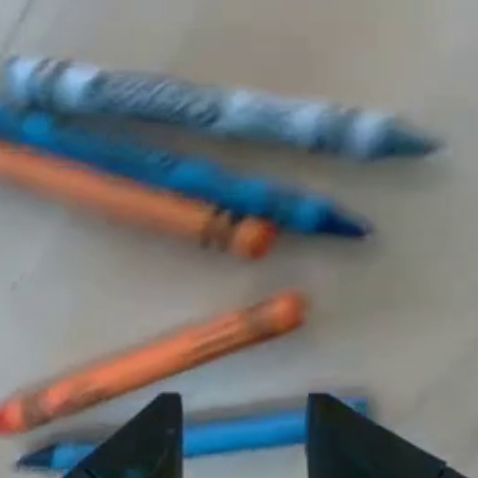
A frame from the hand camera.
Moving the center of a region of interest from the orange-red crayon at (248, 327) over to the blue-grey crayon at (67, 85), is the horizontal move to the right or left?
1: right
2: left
2

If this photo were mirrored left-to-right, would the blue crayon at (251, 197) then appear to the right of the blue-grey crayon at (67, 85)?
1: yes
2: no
2

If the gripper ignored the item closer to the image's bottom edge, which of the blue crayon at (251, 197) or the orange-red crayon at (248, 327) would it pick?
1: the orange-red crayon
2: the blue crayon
2

